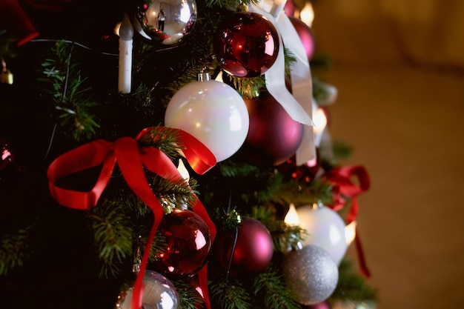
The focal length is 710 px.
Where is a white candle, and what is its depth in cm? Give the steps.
Location: (125, 55)
Edge pixels: (124, 92), (126, 14)
Apparent size = √((126 - 124)² + (92 - 14)²) = 78 px
Real size ≈ 8.0 cm
Depth = focal length × real size / apparent size = 710 × 8.0 / 78 = 72.8 cm
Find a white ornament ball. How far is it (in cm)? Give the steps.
Location: (210, 115)
Edge pixels: (175, 93), (245, 138)
Apparent size = √((245 - 175)² + (138 - 93)²) = 83 px
Real size ≈ 8.4 cm
Depth = focal length × real size / apparent size = 710 × 8.4 / 83 = 71.9 cm
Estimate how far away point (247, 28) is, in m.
0.73
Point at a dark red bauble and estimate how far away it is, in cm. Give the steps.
Location: (269, 133)
Edge pixels: (268, 165), (270, 94)
Apparent size = √((270 - 268)² + (165 - 94)²) = 71 px
Real size ≈ 8.0 cm
Depth = focal length × real size / apparent size = 710 × 8.0 / 71 = 80.0 cm
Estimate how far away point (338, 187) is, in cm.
104.7
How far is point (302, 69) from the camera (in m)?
0.87
